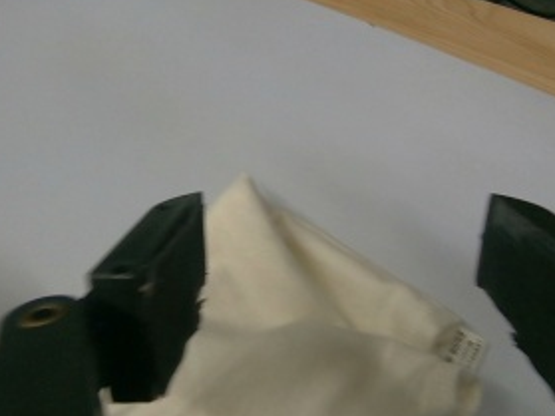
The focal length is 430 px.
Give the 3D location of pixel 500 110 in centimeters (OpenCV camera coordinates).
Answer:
(12.3, -5.4, 23.0)

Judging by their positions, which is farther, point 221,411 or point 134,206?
point 134,206

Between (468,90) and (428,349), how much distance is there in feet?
0.507

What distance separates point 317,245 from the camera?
200 millimetres

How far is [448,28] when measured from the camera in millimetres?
315

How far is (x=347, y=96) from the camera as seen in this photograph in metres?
0.256

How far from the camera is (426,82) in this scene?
0.252 m

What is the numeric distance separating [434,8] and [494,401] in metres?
0.295

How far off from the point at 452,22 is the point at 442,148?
6.03 inches

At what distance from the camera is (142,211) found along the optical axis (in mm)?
230

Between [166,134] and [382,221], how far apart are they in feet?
0.464

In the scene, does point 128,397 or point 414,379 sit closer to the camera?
point 128,397

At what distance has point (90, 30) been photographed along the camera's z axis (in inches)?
14.00

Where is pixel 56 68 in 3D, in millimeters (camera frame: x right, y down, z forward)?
(-165, -105, 330)

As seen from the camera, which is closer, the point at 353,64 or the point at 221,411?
the point at 221,411

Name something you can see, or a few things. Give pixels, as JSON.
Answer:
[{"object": "cream cloth bag", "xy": [317, 351]}]

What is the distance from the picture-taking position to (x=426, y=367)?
0.495 ft

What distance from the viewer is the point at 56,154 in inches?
10.63
